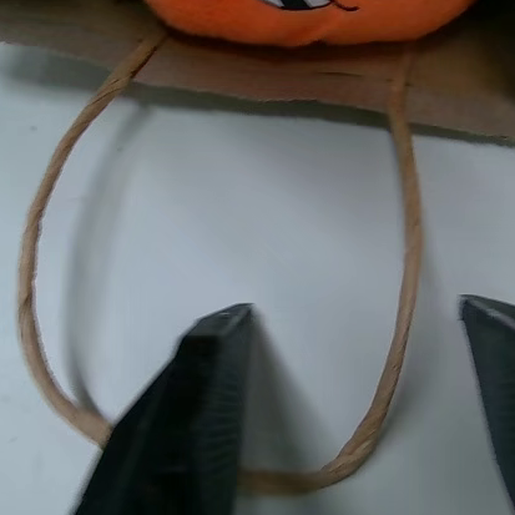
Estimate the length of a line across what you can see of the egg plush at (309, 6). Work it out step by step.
True size ≈ 7.6 cm
Edges: (151, 6), (468, 6)
Size in pixels = 468 - 151 = 317 px
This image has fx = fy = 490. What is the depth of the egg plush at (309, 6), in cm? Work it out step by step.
Distance from the camera = focal length * true size / size in pixels = 490 * 7.6 / 317 = 11.7 cm
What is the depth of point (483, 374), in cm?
8.8
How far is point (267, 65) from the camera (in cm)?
12.6
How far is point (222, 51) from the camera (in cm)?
12.6
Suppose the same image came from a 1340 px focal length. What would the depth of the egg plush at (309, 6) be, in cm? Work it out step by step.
Distance from the camera = focal length * true size / size in pixels = 1340 * 7.6 / 317 = 32.1 cm
